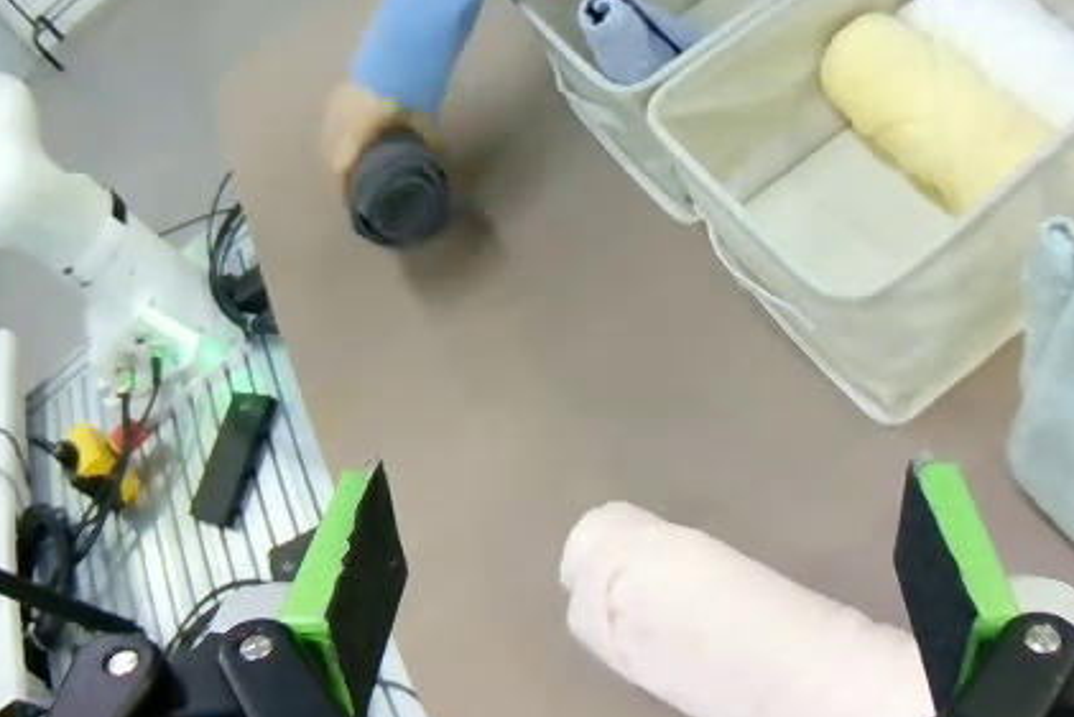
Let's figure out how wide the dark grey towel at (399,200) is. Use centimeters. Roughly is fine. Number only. 8
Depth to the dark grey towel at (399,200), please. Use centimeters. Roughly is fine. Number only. 70
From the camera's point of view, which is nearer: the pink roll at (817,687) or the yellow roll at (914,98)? pink roll
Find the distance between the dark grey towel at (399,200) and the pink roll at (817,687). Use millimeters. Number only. 466
